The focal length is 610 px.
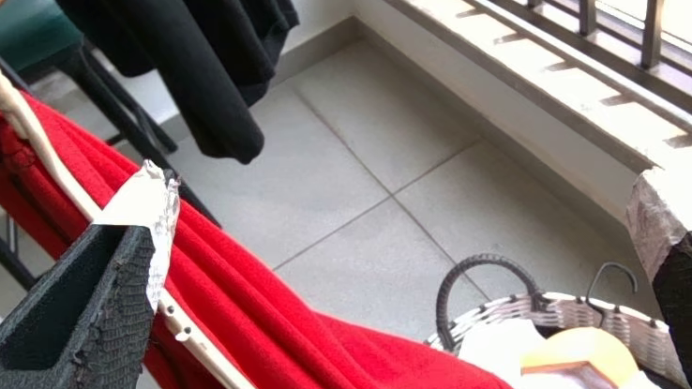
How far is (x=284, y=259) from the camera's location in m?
1.331

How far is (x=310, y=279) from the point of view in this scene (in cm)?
127.3

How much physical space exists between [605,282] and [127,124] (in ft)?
3.119

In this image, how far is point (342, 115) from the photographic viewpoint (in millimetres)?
1592

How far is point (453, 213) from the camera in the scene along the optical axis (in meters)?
1.273

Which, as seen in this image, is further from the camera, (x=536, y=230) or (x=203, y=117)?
(x=536, y=230)

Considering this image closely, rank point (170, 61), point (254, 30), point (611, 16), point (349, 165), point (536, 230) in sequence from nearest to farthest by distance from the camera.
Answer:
point (170, 61) → point (254, 30) → point (611, 16) → point (536, 230) → point (349, 165)

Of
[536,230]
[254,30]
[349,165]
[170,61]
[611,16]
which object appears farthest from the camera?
[349,165]

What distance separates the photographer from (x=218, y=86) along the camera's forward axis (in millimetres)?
698

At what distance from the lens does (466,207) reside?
127.3cm

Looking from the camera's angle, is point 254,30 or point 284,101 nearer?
point 254,30

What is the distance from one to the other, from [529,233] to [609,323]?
50.5 centimetres

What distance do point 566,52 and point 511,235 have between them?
14.13 inches

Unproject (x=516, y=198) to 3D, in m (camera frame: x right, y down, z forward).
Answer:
(0.350, 0.007, 1.246)

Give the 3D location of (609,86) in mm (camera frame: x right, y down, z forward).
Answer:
(429, -175, 983)

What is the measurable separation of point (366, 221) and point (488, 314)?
61.7cm

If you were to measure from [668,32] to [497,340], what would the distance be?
536 millimetres

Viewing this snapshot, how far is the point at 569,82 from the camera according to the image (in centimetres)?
101.6

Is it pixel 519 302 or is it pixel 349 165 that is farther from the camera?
pixel 349 165

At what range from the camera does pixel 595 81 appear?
100.0 cm

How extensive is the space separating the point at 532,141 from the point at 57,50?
0.877 m

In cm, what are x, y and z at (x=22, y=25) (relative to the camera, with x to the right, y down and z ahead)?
(-52.8, -27.5, 100.7)

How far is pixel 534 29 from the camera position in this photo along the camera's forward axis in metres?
1.103
